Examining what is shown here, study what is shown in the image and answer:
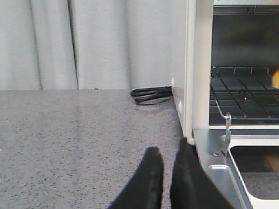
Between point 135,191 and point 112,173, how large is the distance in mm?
291

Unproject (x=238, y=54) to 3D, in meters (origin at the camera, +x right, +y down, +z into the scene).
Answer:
(0.121, -0.061, 0.395)

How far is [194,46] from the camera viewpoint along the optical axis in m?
0.324

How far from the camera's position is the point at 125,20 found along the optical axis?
65.5 cm

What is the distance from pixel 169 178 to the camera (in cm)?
11.7

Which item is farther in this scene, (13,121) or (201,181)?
(13,121)

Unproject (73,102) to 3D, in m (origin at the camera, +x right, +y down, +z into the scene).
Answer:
(-0.115, -0.004, 0.603)

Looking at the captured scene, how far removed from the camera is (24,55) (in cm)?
66.2

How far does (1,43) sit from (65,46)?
120 mm

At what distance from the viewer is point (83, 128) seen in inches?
19.14

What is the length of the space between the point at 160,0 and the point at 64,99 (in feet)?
0.866

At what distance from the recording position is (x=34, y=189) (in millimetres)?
349

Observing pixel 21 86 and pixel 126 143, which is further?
pixel 21 86

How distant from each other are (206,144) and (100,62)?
14.91 inches

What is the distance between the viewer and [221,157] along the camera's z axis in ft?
1.039

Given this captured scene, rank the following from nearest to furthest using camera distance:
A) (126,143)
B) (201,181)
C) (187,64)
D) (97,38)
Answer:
(201,181) → (187,64) → (126,143) → (97,38)

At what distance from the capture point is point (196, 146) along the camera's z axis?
0.338 metres
